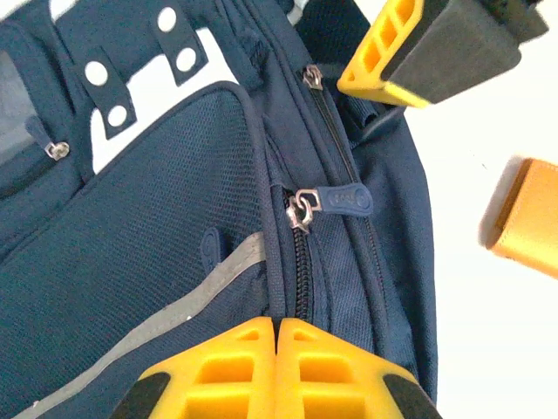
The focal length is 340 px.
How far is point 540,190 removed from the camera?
242 millimetres

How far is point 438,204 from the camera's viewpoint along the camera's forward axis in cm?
26.6

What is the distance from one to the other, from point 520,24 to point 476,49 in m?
0.020

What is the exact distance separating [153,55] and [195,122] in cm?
8.7

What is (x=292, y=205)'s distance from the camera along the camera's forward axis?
12.4 cm

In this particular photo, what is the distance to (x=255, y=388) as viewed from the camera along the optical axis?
0.060m

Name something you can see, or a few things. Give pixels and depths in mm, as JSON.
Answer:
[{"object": "zipper slider", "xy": [301, 209], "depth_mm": 125}]

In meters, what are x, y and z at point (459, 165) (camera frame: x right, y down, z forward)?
(0.148, -0.037, 0.269)

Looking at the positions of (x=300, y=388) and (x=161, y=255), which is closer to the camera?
(x=300, y=388)

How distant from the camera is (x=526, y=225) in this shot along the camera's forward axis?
24.0cm

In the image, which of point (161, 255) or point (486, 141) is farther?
point (486, 141)

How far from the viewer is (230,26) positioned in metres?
0.198

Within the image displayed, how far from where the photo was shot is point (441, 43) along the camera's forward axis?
117 mm

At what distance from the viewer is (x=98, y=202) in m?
0.201

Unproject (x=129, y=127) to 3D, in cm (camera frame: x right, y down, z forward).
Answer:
(-9.1, -5.4, 21.5)

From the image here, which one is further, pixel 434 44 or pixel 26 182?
pixel 26 182

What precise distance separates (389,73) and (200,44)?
0.122 meters

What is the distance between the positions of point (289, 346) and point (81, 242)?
173 mm
